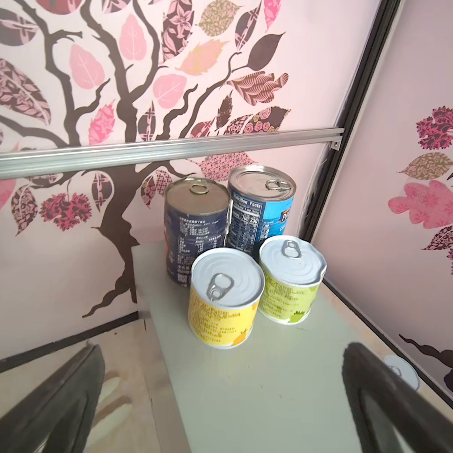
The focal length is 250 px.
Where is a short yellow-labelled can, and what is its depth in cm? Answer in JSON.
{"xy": [227, 276], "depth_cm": 25.6}
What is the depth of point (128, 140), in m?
0.48
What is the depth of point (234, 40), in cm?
47.9
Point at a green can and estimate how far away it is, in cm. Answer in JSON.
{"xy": [293, 263], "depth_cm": 28.2}
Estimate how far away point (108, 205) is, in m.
0.53
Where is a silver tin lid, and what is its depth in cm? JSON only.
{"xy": [262, 183], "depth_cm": 31.6}
